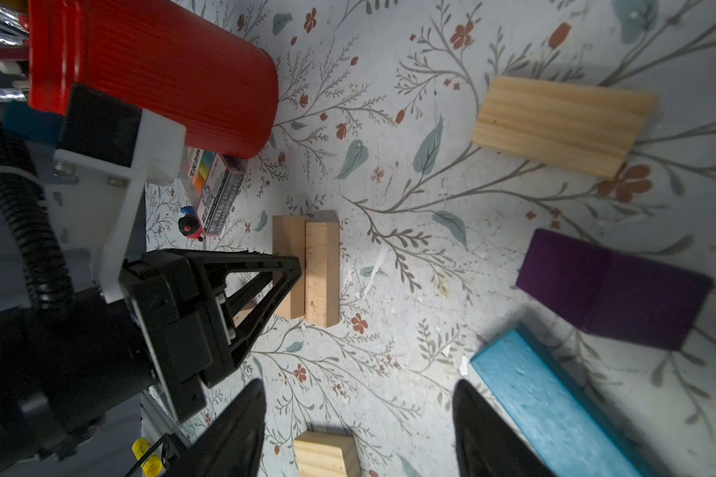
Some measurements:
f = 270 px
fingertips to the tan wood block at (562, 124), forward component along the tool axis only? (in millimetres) 60 mm from the fingertips.
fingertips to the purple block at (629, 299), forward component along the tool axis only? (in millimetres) 14 mm from the fingertips.
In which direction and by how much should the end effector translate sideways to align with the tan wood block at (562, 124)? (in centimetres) It's 8.7 cm right.
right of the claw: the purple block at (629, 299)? yes
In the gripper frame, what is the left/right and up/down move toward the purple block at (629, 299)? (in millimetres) Go 96 mm right and 27 mm up.
